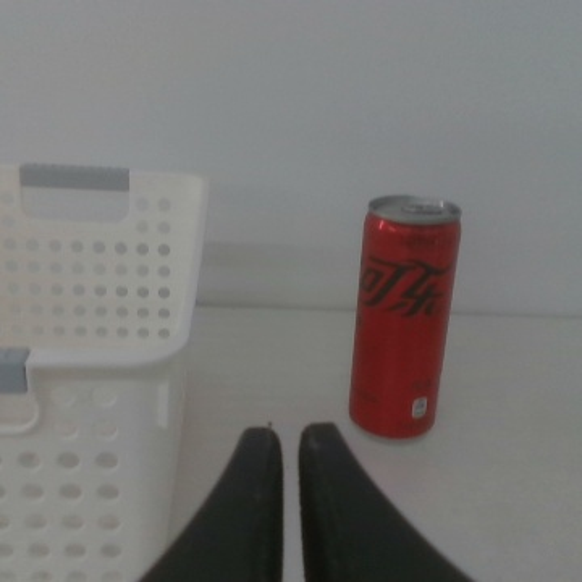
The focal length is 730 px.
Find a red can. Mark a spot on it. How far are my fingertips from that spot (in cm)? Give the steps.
Where the fingertips would meet: pixel (302, 471), depth ≈ 11.9 cm
Red can: pixel (404, 317), depth ≈ 42.3 cm
Forward = object depth - fingertip depth = 42.3 - 11.9 = 30.4 cm
Right of the fingertips ≈ 6.9 cm
Down from the fingertips ≈ -1.6 cm
Straight-line distance = √(forward² + right² + down²) = √(30.4² + 6.9² + (-1.6)²) = 31.2 cm
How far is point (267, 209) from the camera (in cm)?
62.4
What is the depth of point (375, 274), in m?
0.42
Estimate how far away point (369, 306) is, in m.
0.43
